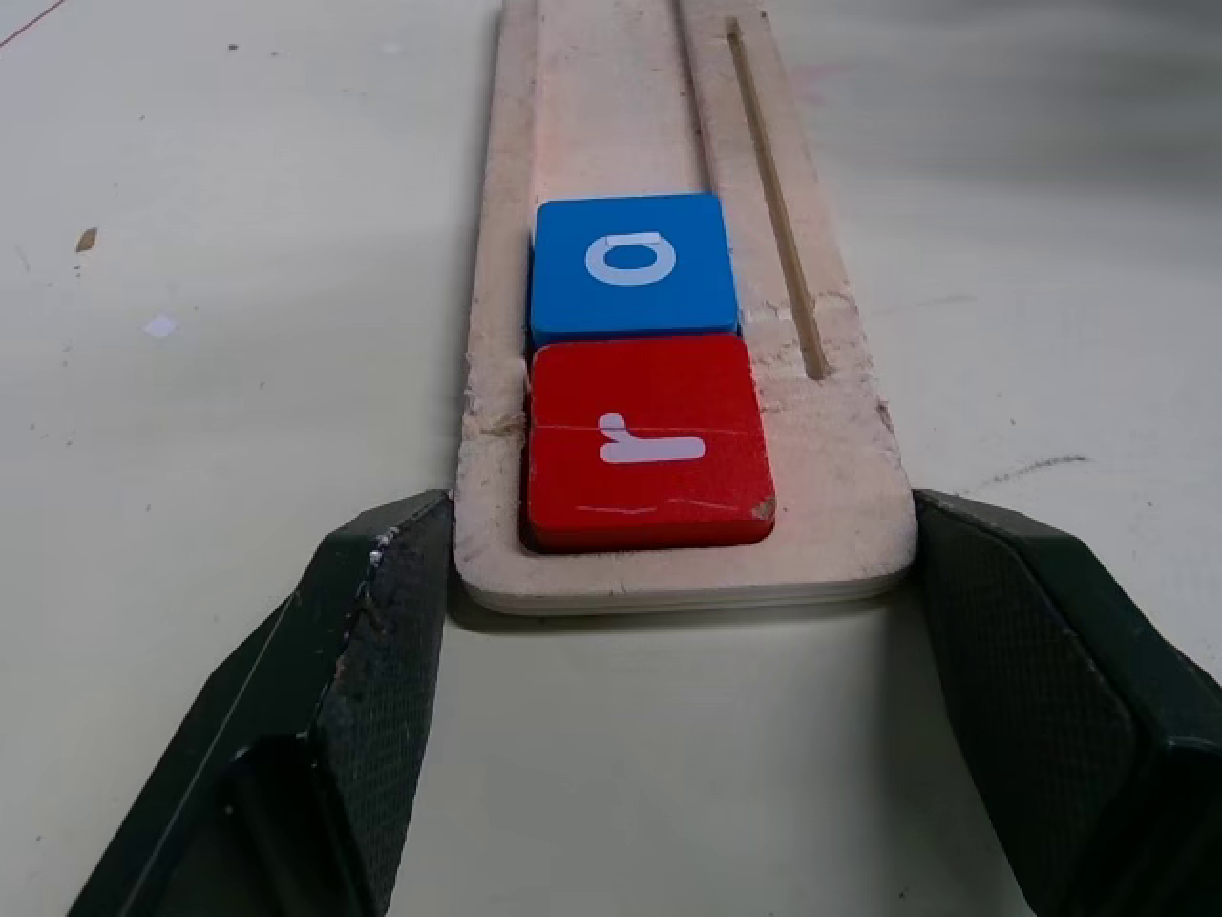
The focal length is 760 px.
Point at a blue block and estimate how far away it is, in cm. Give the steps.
Pixel: (625, 266)
Edges: (534, 274), (728, 260)
Size in pixels = √((728 − 534)² + (274 − 260)²) = 195 px
Actual size ≈ 3.2 cm
Distance from the camera = focal length × actual size ÷ size in pixels = 760 × 3.2 ÷ 195 = 12.5 cm
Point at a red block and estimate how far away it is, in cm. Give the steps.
Pixel: (646, 434)
Edges: (530, 449), (762, 437)
Size in pixels = √((762 − 530)² + (449 − 437)²) = 232 px
Actual size ≈ 3.1 cm
Distance from the camera = focal length × actual size ÷ size in pixels = 760 × 3.1 ÷ 232 = 10.2 cm
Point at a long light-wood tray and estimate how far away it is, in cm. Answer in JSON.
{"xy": [621, 96], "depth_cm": 17.2}
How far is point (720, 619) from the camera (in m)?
0.10
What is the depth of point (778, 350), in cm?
12.1
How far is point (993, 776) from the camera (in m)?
0.08
